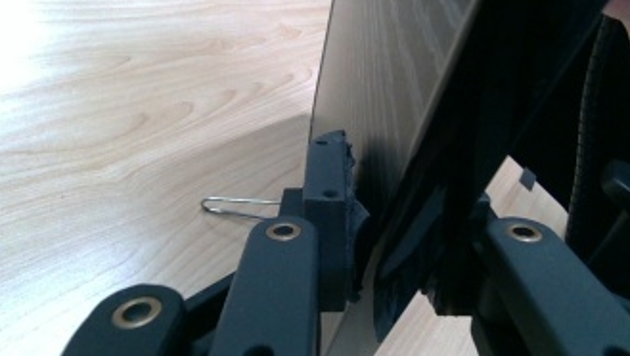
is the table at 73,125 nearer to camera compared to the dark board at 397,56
Nope
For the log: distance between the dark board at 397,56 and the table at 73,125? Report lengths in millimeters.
Approximately 276 millimeters.
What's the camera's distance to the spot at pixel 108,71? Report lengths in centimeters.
Approximately 33 centimeters.
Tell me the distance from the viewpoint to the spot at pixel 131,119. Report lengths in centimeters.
Its depth is about 32 centimeters.
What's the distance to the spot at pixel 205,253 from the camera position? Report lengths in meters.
It's about 0.28 meters away.
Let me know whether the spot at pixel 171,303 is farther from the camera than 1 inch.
Yep
